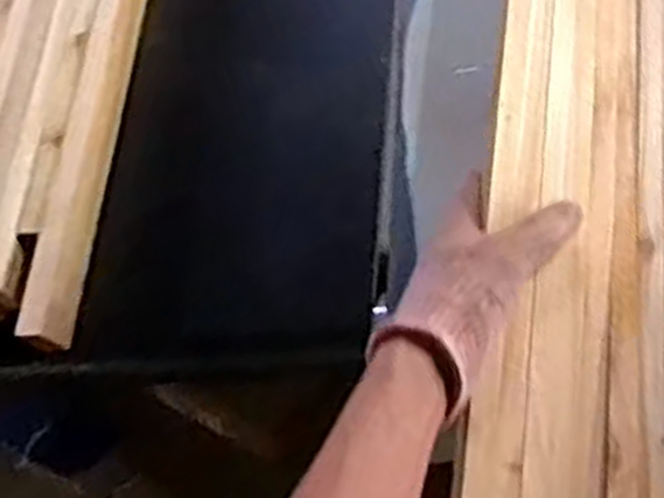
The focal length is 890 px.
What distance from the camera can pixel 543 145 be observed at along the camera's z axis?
57.4 centimetres

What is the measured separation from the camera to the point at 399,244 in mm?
645

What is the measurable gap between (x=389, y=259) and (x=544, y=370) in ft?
0.517

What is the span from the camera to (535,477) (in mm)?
514

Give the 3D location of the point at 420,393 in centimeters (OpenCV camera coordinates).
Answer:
(5.0, 7.6, 49.0)

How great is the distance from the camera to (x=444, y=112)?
66.4 cm

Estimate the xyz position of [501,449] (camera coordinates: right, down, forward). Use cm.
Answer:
(9.9, 11.4, 52.0)

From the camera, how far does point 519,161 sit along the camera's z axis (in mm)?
571

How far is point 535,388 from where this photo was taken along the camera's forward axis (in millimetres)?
528

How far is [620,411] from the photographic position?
519mm

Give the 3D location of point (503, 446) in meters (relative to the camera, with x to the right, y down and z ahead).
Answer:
(0.100, 0.112, 0.520)

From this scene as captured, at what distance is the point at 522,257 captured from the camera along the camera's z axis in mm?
518

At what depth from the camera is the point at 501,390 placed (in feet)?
1.734
